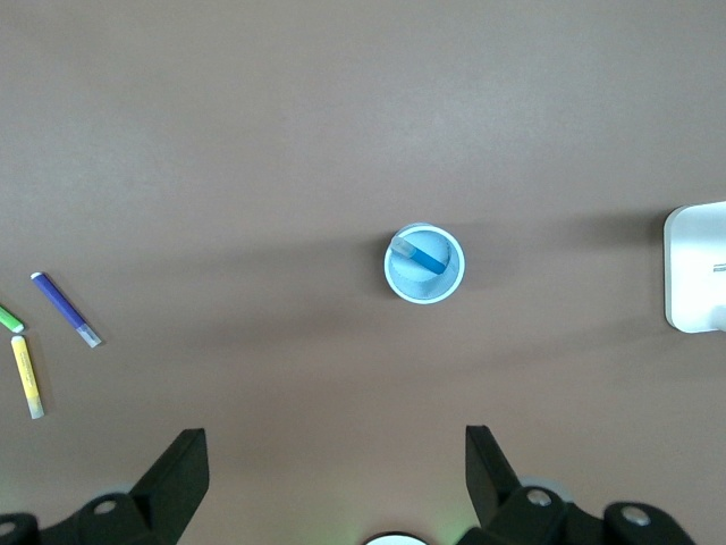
So how far away from us is the surface at <680, 210> in this picture? Use metres.

roughly 0.55 m

Can you measure the blue marker seen at <423, 254> to the surface at <461, 50>? Use metres.

roughly 0.26 m

Depth of the surface at <461, 50> from the viewer? Use metres.

roughly 0.54 m

How far do you reckon the surface at <634, 377> is from the surface at <99, 499>? Use metres.

roughly 0.68 m

What's the distance to the blue marker seen at <423, 254> from the camera position? Use metres.

roughly 0.58 m

If you measured straight from the surface at <562, 444> to the surface at <342, 201> with a ruler, what would you get? Use metres.

roughly 0.48 m

How distant is the surface at <680, 210> from the surface at <664, 108>? Use metres.

roughly 0.13 m

hey which is further back, the surface at <99, 499> or the surface at <664, 108>

the surface at <664, 108>

